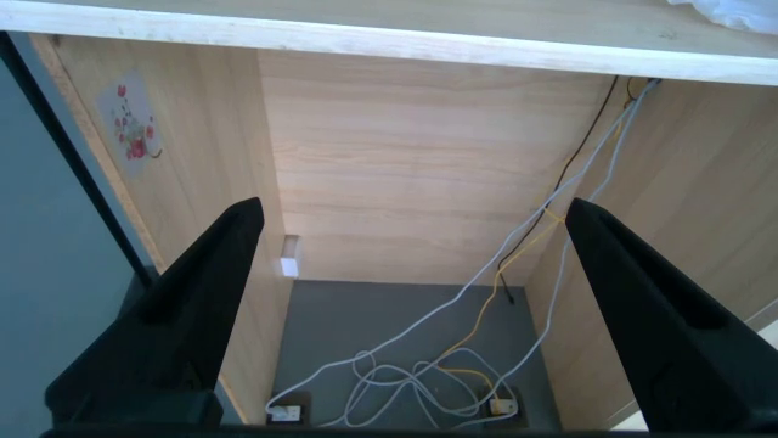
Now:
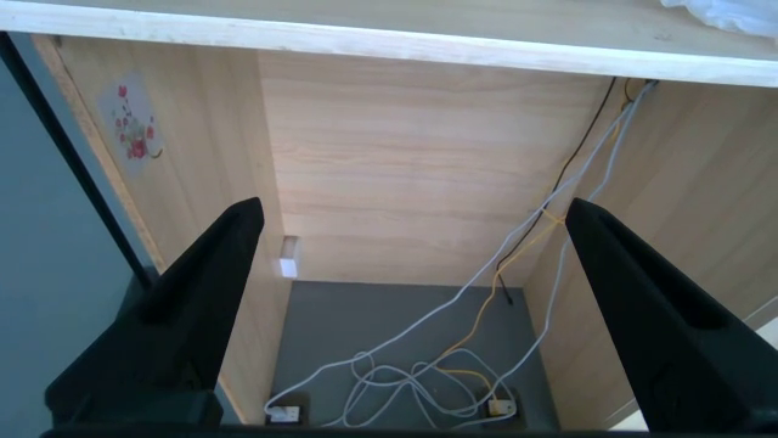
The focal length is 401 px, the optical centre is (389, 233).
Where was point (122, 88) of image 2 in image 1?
[121, 87]
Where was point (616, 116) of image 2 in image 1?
[619, 114]
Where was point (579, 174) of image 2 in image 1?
[580, 173]
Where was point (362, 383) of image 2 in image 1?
[363, 383]
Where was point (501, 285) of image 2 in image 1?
[502, 284]
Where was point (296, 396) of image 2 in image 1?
[297, 395]
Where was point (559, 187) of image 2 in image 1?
[561, 187]
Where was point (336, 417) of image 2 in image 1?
[337, 417]
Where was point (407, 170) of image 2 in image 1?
[409, 170]
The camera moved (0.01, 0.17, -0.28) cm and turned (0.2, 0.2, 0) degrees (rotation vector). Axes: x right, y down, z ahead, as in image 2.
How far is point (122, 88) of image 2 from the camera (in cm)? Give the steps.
In image 1: (121, 87)
Lens distortion: small
Corrected for the turn = (121, 87) rotated by (-0.2, -0.2, 0) degrees = (119, 88)
Disparity in x = 119 − 122 = -3 px, too small to triangulate
Depth ≈ 35.7 cm
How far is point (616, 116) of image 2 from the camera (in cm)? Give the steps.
In image 1: (619, 114)
Lens distortion: small
Corrected for the turn = (619, 114) rotated by (-0.2, -0.2, 0) degrees = (617, 116)
Disparity in x = 617 − 616 = 1 px, too small to triangulate
Depth ≈ 80.7 cm
